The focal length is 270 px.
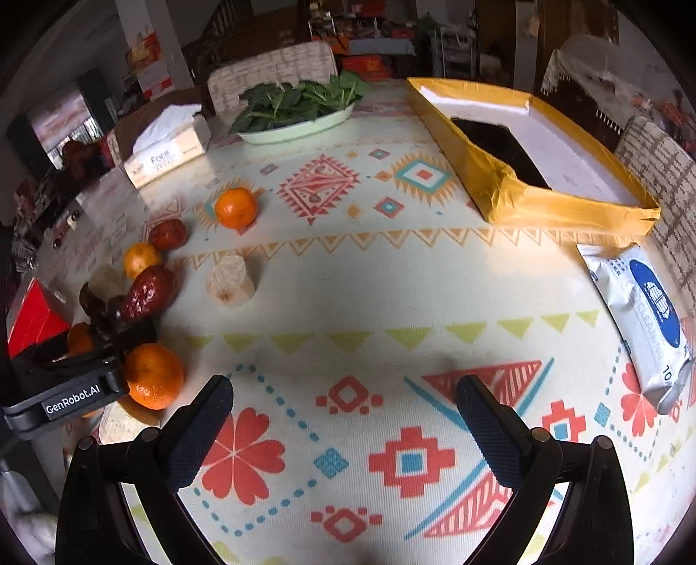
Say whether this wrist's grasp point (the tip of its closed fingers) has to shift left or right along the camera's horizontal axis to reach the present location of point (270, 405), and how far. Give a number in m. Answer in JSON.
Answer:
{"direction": "left", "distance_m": 0.037}

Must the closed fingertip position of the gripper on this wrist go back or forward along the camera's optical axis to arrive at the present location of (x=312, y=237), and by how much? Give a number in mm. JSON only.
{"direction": "forward", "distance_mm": 49}

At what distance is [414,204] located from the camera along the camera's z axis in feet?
0.60

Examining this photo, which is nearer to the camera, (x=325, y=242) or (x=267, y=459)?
(x=267, y=459)

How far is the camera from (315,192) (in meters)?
0.21

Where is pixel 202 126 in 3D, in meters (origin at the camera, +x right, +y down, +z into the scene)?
(-0.228, -0.281, 0.320)

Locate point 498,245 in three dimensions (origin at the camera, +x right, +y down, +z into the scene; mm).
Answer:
(102, -36, 153)

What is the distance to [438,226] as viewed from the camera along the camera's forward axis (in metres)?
0.17

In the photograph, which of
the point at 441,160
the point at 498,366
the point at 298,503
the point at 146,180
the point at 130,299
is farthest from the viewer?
the point at 146,180

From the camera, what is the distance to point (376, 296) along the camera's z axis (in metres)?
0.15

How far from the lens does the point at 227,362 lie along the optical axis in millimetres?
136

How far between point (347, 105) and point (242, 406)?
1.100 feet

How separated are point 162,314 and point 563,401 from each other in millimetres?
257

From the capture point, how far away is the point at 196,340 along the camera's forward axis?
0.15 metres

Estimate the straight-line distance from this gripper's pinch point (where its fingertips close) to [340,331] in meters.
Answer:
0.02

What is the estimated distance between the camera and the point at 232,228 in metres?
0.19

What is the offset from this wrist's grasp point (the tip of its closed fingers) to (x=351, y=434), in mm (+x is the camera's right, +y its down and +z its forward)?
(2, 23, -21)

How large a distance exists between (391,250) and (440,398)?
9.3cm

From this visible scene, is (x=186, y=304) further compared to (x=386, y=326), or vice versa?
(x=186, y=304)

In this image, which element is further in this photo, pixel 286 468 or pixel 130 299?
pixel 130 299

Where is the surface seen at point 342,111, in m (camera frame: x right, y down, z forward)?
(-0.001, -0.234, 0.272)

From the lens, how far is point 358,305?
14.4 centimetres

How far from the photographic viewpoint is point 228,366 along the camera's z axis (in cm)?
13.5

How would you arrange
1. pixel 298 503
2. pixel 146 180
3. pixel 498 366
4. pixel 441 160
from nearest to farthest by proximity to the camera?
pixel 298 503
pixel 498 366
pixel 441 160
pixel 146 180

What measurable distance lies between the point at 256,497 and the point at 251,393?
54 mm

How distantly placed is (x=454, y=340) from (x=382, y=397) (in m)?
0.05

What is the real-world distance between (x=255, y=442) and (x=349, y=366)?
0.06 m
